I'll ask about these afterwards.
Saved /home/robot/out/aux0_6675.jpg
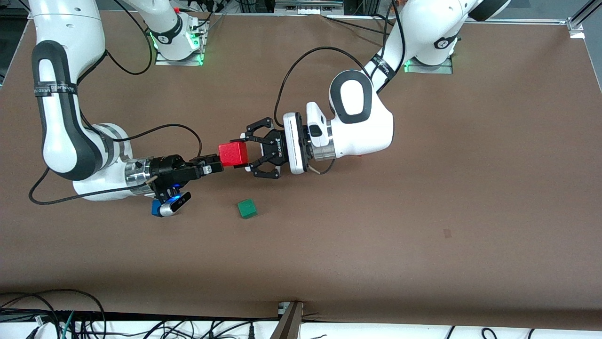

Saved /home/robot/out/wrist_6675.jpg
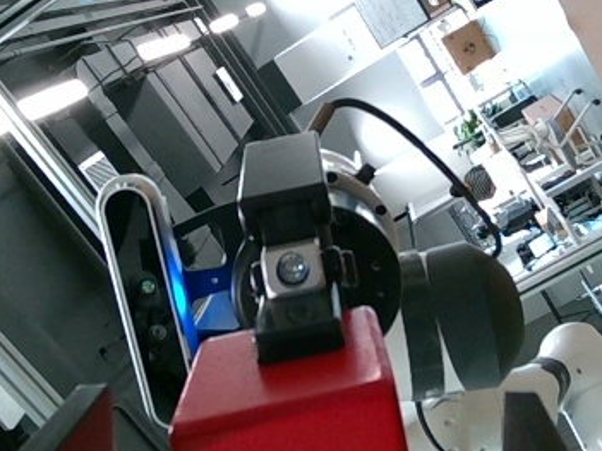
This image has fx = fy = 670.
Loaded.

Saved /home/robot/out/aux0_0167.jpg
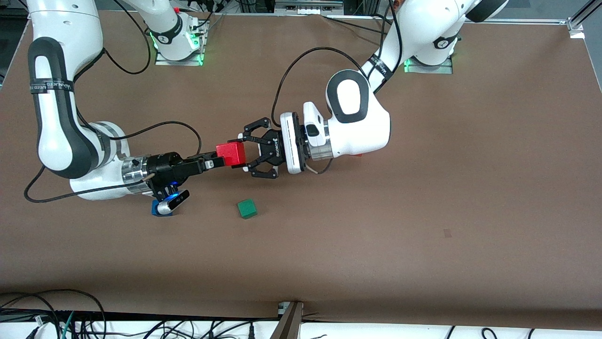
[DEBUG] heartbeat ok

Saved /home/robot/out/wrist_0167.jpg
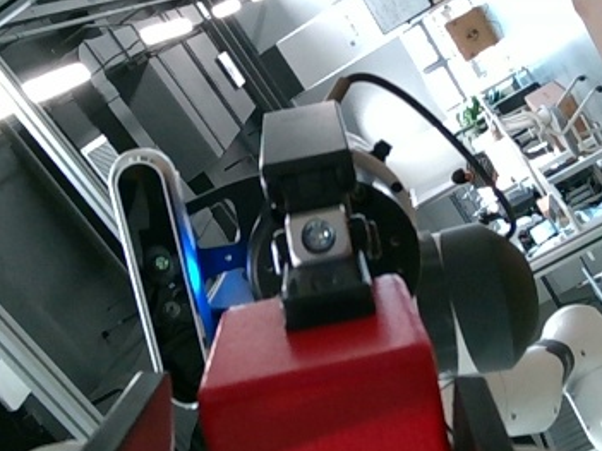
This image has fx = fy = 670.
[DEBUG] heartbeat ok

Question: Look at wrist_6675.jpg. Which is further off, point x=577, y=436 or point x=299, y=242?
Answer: point x=577, y=436

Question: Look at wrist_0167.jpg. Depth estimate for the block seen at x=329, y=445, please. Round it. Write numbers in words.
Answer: sixteen centimetres

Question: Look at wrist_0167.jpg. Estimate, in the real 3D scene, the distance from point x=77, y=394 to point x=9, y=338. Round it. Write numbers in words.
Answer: fifteen centimetres

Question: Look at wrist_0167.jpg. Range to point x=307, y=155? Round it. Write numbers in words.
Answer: twenty-one centimetres

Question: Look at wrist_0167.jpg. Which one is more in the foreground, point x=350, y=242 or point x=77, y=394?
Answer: point x=350, y=242

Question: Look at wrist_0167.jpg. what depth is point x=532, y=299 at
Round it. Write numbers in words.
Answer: thirty-six centimetres

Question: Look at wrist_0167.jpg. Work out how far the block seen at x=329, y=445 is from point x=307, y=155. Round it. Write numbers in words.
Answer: nine centimetres

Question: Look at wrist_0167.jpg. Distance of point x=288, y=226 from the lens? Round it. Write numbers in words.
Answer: twenty-one centimetres

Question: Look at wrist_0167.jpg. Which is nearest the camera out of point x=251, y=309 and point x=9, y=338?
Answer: point x=251, y=309

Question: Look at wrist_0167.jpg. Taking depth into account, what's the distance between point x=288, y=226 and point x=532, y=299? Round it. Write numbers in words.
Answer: twenty-one centimetres

